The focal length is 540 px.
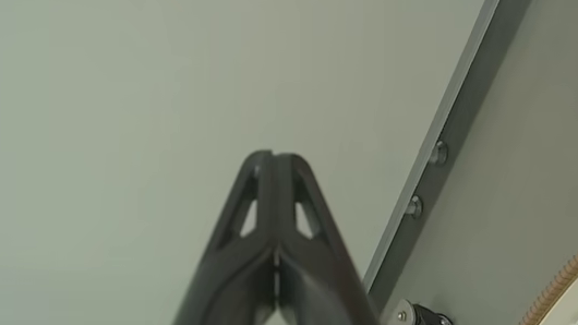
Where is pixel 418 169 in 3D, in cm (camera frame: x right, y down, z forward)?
(19.3, 1.0, 81.4)

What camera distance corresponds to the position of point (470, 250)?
0.79 metres

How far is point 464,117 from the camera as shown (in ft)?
2.71

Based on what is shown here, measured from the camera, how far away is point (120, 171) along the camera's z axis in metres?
0.71

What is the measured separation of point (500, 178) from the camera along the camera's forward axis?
0.74 metres

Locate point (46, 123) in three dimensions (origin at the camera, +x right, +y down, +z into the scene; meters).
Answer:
(-0.306, -0.048, 0.654)

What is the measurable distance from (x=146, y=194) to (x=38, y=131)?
16.9cm

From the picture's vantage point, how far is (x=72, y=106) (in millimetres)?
648

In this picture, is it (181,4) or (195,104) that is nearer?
(181,4)

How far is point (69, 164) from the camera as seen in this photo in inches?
27.29

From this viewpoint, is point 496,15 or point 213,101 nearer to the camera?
point 213,101

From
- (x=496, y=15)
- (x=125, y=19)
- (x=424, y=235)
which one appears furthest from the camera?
(x=424, y=235)

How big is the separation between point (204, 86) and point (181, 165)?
0.12 m

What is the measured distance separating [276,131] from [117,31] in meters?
0.25

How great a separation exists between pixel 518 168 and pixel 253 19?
390 millimetres

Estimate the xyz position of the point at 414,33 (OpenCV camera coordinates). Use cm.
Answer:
(16.2, -16.7, 68.6)

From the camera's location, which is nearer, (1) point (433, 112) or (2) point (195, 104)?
(2) point (195, 104)

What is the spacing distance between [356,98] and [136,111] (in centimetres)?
29.1

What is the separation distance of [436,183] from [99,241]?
53.3 centimetres

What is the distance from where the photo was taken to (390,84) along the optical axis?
0.72m

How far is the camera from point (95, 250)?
0.78 metres

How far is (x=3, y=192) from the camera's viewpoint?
0.69m

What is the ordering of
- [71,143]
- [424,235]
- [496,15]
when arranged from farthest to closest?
[424,235] → [496,15] → [71,143]
